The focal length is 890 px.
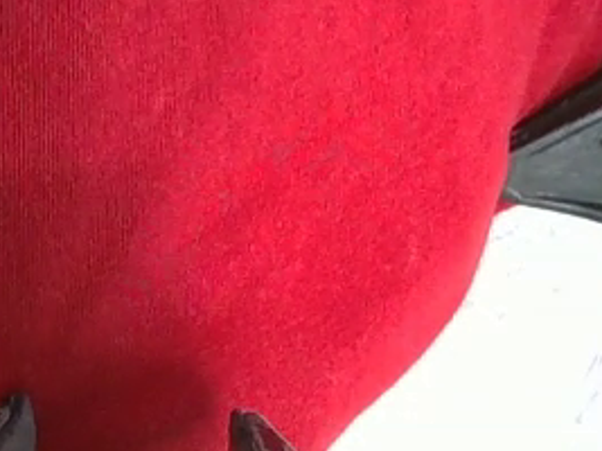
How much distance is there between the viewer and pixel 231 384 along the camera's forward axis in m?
0.177

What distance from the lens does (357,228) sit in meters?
0.203

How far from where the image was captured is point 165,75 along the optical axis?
14.1cm

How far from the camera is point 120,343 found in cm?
15.0

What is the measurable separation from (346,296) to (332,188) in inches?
1.05

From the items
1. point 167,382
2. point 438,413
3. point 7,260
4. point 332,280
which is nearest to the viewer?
point 7,260

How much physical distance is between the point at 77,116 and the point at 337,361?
101 mm

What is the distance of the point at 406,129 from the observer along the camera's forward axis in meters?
0.212

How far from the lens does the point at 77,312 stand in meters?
0.141

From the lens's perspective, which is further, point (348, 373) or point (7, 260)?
point (348, 373)

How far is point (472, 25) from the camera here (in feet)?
0.743

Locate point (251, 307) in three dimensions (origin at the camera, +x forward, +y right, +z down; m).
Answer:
(0.177, -0.010, 0.017)

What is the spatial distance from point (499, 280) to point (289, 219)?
0.609 ft

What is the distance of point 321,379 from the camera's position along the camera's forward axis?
0.204m

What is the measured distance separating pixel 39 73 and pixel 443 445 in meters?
0.270

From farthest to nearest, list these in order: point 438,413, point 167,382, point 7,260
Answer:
point 438,413
point 167,382
point 7,260

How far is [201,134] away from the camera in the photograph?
0.153 m

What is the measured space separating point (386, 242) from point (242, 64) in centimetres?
7.1

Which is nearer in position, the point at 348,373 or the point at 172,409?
the point at 172,409

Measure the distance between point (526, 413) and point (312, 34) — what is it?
1.032 ft

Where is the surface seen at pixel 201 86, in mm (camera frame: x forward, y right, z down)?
(150, -17, -23)

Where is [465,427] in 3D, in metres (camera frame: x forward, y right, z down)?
(0.368, 0.067, 0.083)
